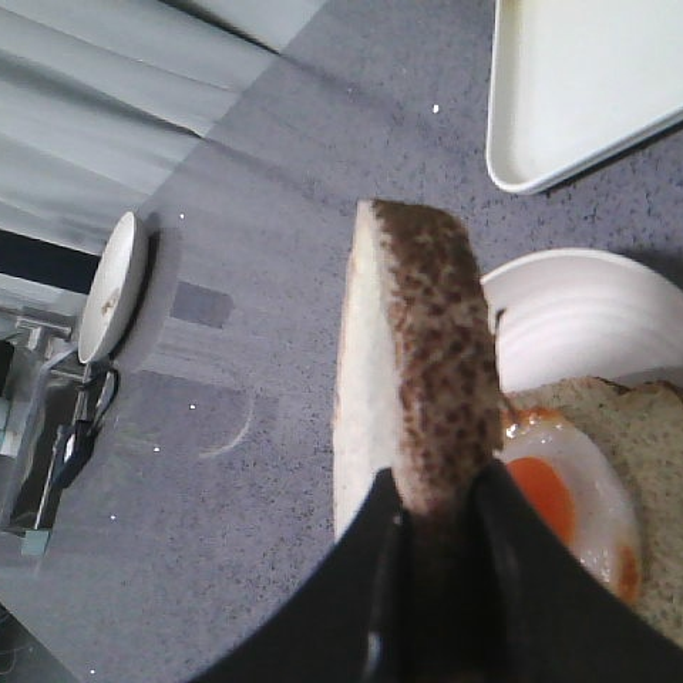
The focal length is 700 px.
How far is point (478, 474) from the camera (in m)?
0.103
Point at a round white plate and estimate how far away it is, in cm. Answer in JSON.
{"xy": [114, 288], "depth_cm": 96.0}
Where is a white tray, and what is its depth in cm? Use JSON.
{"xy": [591, 74], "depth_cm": 30.6}
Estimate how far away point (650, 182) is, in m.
0.264
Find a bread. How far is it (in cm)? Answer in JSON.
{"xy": [658, 433], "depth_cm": 20.6}
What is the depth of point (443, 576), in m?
0.100
